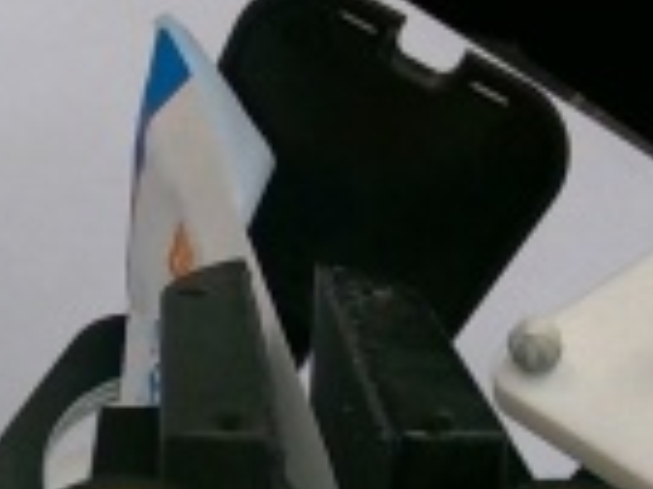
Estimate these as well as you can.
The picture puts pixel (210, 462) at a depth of 8.0 cm.
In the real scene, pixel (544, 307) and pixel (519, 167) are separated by 20.5 cm, point to point.
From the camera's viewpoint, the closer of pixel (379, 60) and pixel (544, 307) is pixel (379, 60).
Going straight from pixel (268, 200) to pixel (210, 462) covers 15.6 cm.
